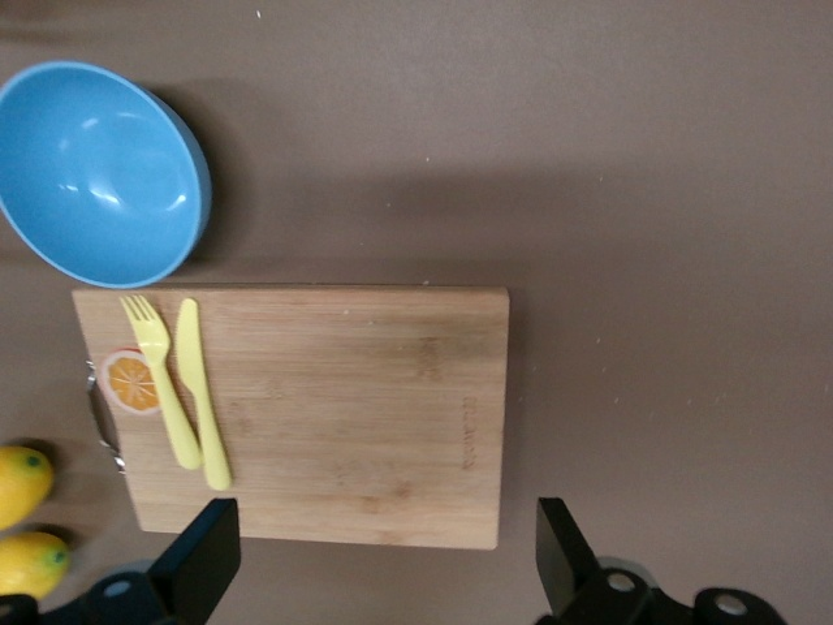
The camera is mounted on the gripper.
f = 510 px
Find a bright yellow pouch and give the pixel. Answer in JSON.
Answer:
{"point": null}
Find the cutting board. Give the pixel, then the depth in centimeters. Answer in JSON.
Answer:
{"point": [327, 410], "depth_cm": 40}
